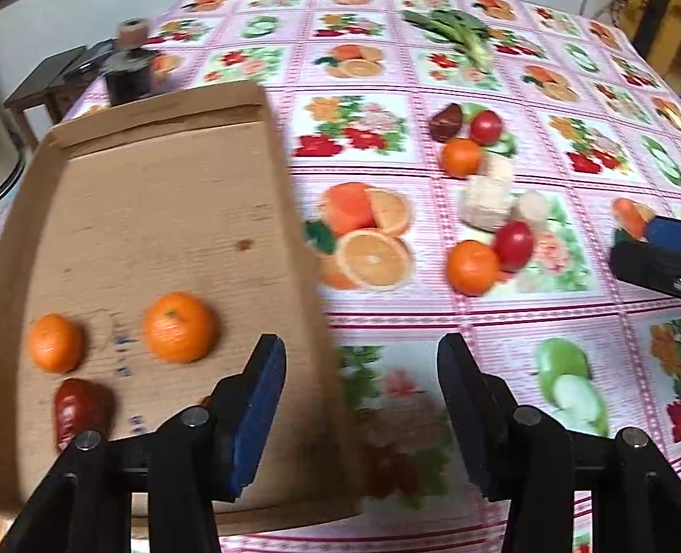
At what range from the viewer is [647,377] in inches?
7.33

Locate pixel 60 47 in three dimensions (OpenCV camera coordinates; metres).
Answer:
(-1.253, -0.956, 1.097)

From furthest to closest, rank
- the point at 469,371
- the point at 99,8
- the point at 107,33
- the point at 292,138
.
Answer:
the point at 107,33, the point at 99,8, the point at 292,138, the point at 469,371

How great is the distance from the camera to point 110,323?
0.20 m

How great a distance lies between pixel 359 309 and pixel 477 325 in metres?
0.07

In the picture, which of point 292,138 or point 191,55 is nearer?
point 292,138

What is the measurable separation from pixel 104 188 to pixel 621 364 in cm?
39.4

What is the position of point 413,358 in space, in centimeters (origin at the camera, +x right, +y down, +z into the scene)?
(3.9, 4.5, 20.1)

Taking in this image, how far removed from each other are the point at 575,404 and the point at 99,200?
0.35 meters

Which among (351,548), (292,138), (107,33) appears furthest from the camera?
(107,33)

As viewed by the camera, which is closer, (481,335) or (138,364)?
(138,364)

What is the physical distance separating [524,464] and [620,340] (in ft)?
0.67

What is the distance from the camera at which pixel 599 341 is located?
0.20 metres

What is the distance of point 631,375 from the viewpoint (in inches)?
7.43

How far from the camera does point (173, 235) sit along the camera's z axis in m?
0.23

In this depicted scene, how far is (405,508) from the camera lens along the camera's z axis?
157 mm

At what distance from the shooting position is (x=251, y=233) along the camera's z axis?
23.9 centimetres

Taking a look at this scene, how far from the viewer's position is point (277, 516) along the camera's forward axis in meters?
0.13

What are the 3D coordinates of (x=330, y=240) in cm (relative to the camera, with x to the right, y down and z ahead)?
(-0.7, -2.3, 24.3)

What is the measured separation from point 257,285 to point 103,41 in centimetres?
162.3

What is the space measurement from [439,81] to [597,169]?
0.19 m

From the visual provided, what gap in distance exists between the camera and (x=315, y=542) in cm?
14.7
